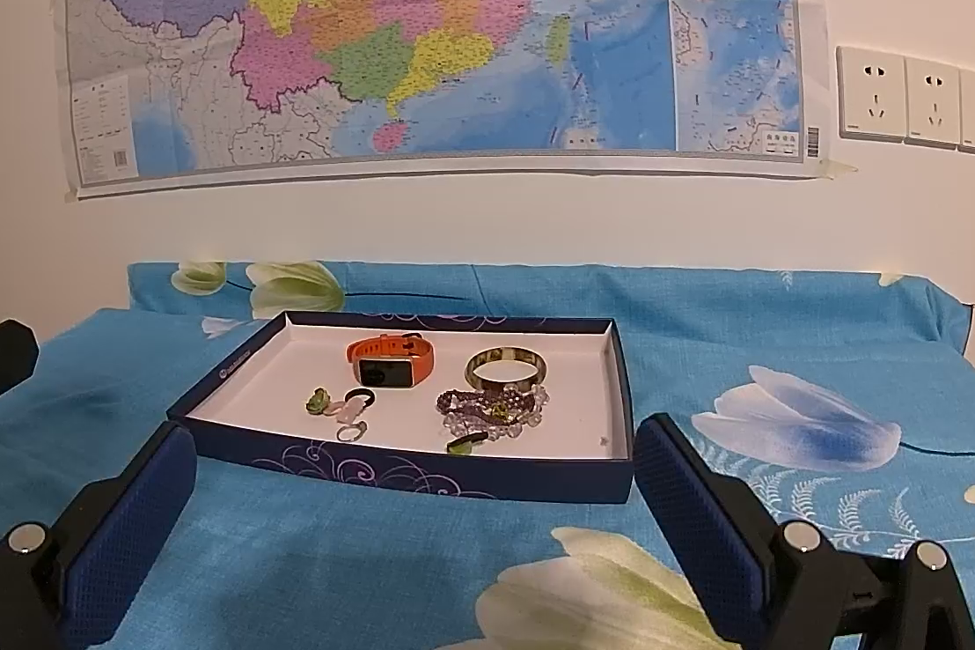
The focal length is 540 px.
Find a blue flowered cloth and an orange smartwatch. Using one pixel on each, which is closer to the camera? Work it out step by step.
Blue flowered cloth: at (327, 645), depth: about 19.6 cm
Orange smartwatch: at (381, 363), depth: about 40.3 cm
Compare the depths: 19.6 < 40.3
Answer: blue flowered cloth
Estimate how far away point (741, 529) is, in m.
0.066
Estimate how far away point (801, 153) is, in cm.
40.8
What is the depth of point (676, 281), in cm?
46.7
